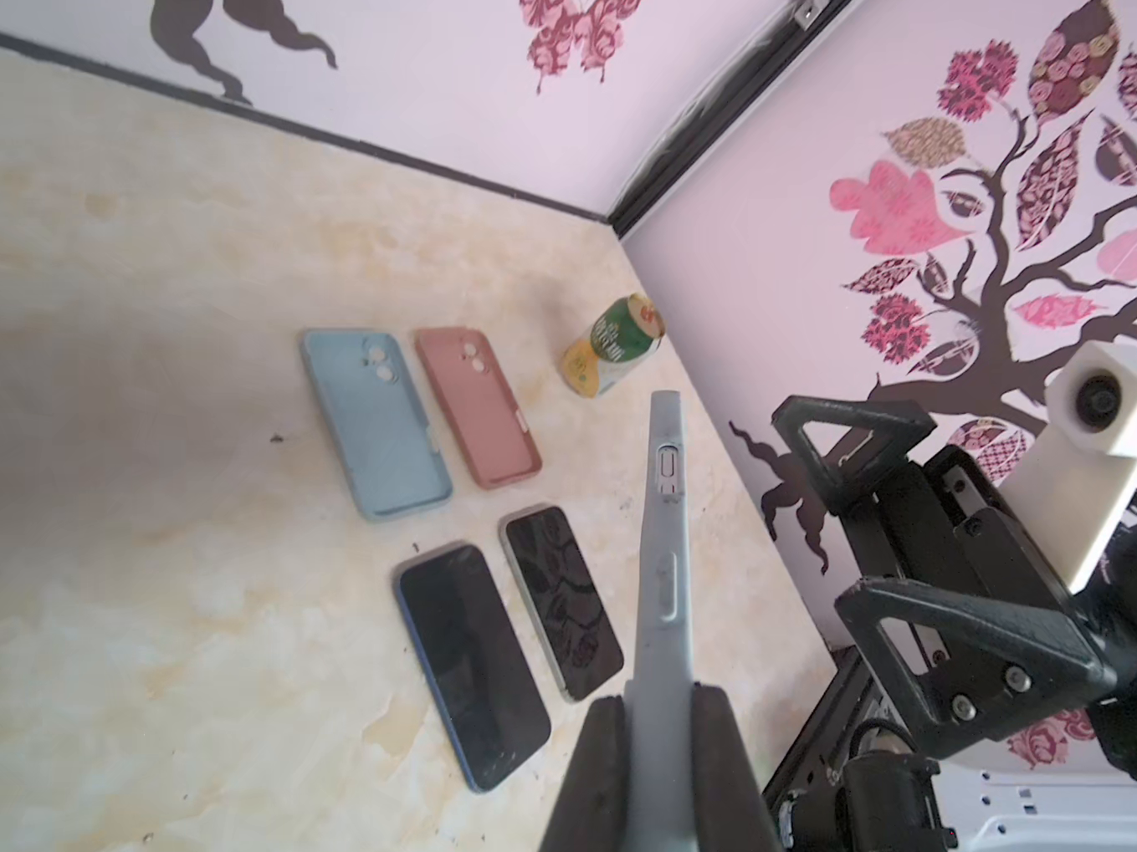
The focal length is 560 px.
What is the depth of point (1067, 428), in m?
0.21
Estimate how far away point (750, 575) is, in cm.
71.5
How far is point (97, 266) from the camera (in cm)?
35.2
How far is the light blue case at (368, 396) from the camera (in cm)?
43.8
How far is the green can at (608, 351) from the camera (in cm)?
58.9
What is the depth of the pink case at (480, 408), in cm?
51.4
